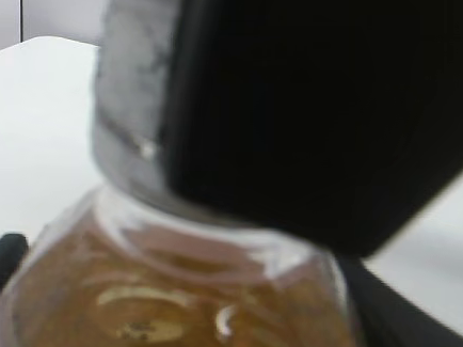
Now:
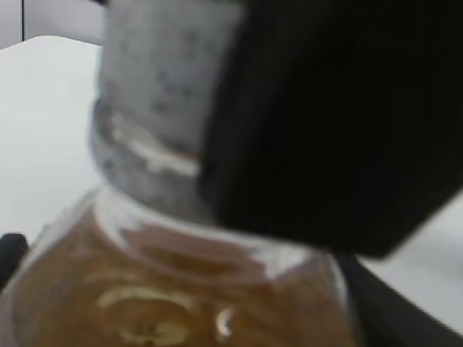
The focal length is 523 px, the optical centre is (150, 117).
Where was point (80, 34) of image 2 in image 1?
[79, 35]
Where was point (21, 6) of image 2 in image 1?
[21, 7]
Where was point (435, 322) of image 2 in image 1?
on the gripper
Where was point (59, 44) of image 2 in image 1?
[58, 44]
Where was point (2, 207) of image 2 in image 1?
[2, 209]
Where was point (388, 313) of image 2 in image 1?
on the gripper
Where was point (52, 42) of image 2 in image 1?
[52, 42]
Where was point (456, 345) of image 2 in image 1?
on the gripper
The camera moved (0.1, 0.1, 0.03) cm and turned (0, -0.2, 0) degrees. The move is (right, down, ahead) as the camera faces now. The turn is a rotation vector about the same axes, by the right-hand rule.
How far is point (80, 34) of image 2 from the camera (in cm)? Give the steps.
Same point in image 1: (79, 35)
Lens distortion: small
With the camera's turn undone = (79, 35) rotated by (0, 0.2, 0) degrees = (81, 35)
Shift in x = 81 - 80 = 1 px, too small to triangulate
Depth by eye ≈ 73.4 cm
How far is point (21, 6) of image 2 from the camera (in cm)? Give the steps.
Same point in image 1: (21, 7)
Lens distortion: small
With the camera's turn undone = (21, 7) rotated by (0, 0.2, 0) degrees = (23, 7)
Shift in x = 23 - 21 = 2 px, too small to triangulate
Depth by eye ≈ 75.5 cm
